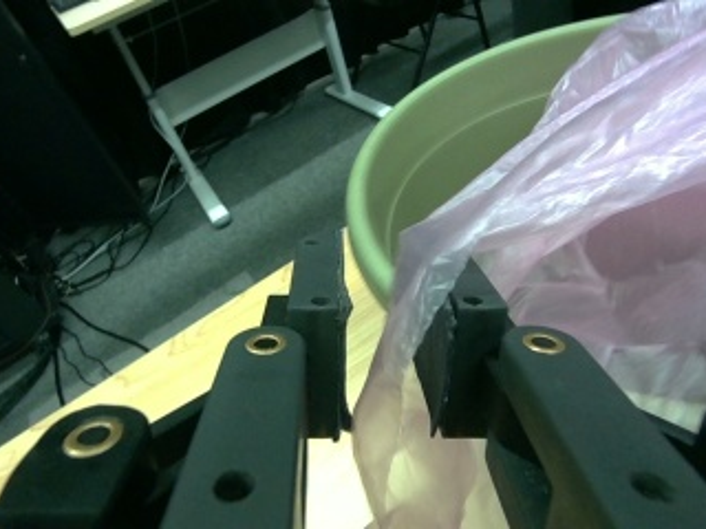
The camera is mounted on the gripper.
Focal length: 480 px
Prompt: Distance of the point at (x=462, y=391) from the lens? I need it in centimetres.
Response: 8.1cm

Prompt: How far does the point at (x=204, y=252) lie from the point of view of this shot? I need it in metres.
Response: 1.614m

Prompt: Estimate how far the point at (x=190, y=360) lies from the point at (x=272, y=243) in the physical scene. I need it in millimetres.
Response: 1167mm

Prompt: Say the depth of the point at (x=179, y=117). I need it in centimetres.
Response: 177.2cm

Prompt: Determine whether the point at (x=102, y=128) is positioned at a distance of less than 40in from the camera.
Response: No

